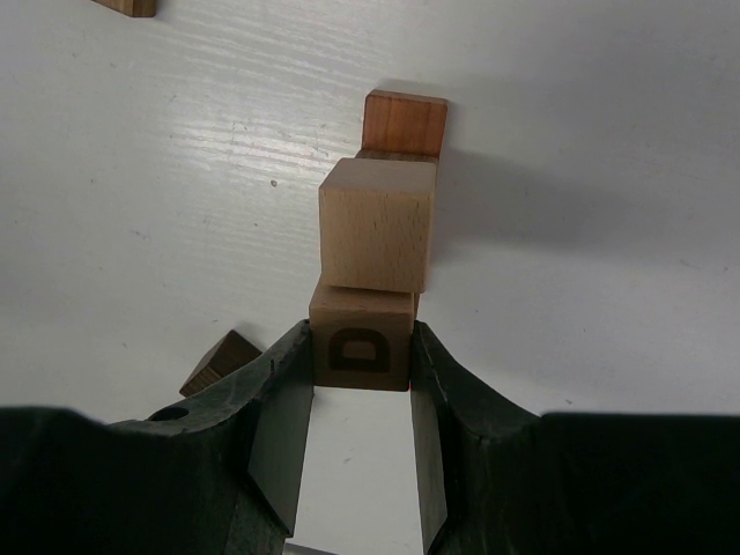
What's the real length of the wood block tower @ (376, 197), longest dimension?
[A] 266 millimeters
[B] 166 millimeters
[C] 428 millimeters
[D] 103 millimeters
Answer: D
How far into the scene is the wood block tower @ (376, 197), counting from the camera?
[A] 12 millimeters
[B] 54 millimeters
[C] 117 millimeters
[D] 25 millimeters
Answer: C
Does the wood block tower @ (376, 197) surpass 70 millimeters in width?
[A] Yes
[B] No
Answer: B
